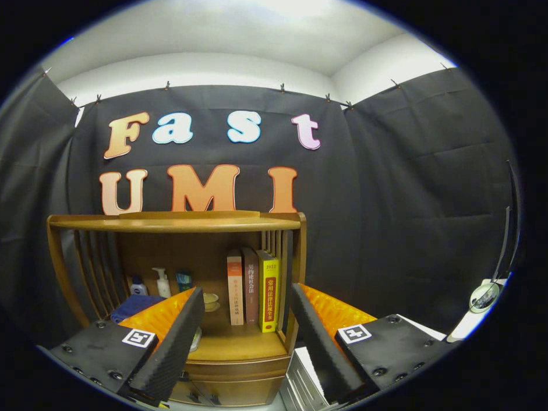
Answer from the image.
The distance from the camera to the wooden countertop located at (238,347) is 36 centimetres.
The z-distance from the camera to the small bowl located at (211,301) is 55 centimetres.
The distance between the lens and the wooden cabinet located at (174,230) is 29 centimetres.
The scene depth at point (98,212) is 69 centimetres.
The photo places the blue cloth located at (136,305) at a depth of 40 centimetres.
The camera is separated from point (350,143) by 111 centimetres.
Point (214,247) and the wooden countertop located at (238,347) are 40 centimetres apart.
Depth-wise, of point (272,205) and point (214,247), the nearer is point (214,247).
